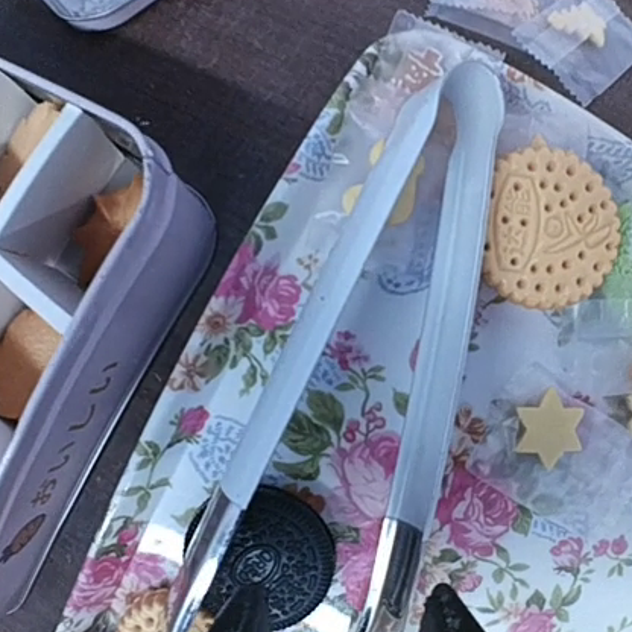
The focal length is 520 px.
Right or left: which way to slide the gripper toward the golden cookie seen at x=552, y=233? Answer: right
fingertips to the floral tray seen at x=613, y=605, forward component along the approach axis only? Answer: 3.3 cm
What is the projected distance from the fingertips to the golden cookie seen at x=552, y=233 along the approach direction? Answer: 7.6 cm
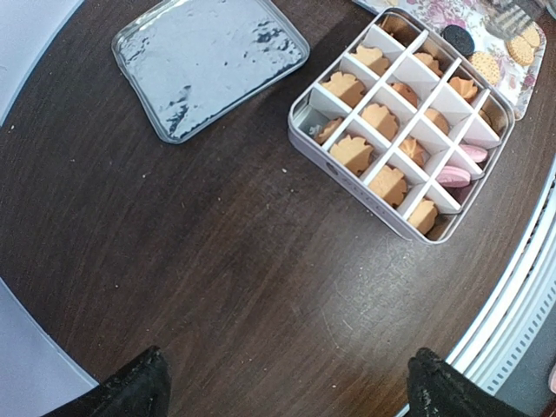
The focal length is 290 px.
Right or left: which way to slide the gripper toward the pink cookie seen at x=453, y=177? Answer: right
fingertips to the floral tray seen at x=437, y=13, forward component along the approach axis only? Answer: 30.4 cm
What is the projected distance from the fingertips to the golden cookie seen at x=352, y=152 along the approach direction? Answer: 20.2 cm
